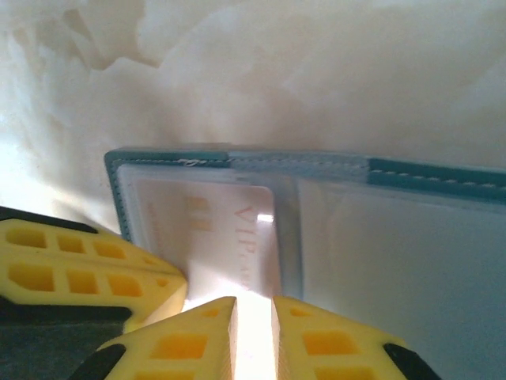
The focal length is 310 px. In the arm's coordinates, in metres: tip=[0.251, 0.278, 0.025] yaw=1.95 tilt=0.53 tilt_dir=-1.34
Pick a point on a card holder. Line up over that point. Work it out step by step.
Card holder: pixel (392, 245)
Spot straight below the gripper: (269, 293)
Error right in the picture ≈ 0.032 m
Error up in the picture ≈ 0.024 m
Picture right, in the arm's axes = (cos(yaw), sin(yaw)) = (cos(1.95), sin(1.95)) = (-0.370, 0.929)
Picture up, in the arm's axes = (-sin(yaw), cos(yaw)) = (-0.929, -0.370)
Move = error right · picture right + error up · picture up = 0.032 · (-0.370, 0.929) + 0.024 · (-0.929, -0.370) = (-0.034, 0.021) m
Target = tip + move = (0.251, 0.278) + (-0.034, 0.021) = (0.217, 0.299) m
Length of the move = √((-0.034)² + 0.021²) = 0.040 m
Already lined up (within 0.02 m)? 0.040 ≥ 0.02, so no
